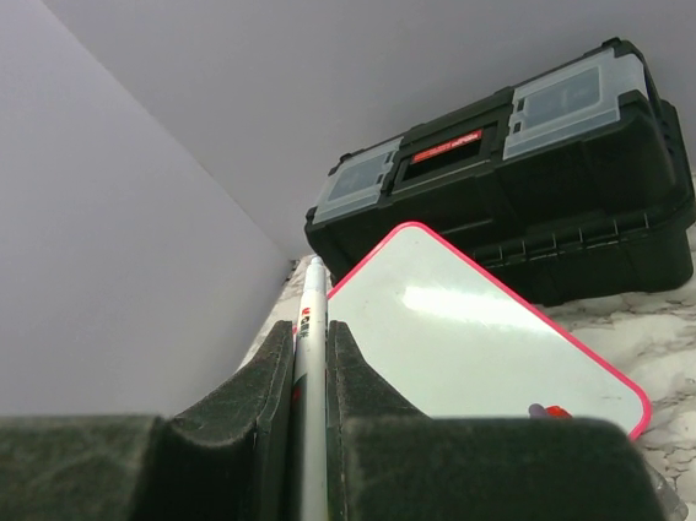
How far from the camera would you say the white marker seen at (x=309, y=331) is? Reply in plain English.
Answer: Around 13.3 centimetres.
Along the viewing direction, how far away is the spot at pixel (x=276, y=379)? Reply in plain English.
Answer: Maybe 9.6 centimetres.
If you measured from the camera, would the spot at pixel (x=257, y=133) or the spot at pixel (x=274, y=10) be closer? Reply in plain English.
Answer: The spot at pixel (x=274, y=10) is closer to the camera.
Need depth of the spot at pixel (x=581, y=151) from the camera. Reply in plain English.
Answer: Roughly 43.0 centimetres.
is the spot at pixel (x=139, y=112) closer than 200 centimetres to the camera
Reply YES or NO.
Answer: YES
